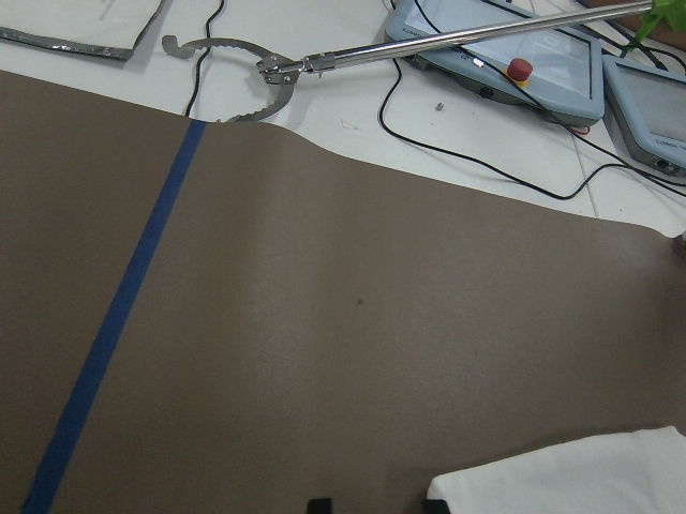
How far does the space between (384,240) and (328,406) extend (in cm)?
11.4

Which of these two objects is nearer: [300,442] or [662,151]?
[300,442]

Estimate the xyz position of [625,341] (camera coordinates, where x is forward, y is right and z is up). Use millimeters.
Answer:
(312, 177, -51)

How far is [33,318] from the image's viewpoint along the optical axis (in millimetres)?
231

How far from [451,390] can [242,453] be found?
0.111 meters

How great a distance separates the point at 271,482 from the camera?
0.704 feet

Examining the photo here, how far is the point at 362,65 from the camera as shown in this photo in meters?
0.613

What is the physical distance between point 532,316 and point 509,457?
9.2 cm

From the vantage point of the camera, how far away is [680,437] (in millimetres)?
279

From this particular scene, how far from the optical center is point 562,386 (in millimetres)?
281

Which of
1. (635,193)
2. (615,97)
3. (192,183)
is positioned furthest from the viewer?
(615,97)

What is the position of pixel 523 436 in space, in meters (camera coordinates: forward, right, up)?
(0.257, 0.093, -0.091)

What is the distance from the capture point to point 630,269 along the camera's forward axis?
0.352 m

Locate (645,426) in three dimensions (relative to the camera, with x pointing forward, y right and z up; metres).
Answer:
(0.279, 0.170, -0.094)

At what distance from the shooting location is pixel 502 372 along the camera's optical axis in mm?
276

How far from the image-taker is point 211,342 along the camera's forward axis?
245 mm

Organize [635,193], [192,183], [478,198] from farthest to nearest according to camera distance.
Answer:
[635,193] → [478,198] → [192,183]

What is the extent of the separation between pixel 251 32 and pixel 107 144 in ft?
1.175

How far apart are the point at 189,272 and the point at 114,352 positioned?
5.5 cm

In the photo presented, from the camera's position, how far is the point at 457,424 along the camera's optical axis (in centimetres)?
25.2

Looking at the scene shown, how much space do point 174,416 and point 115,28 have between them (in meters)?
0.475

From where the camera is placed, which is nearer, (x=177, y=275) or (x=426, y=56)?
(x=177, y=275)

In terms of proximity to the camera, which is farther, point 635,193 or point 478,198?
point 635,193
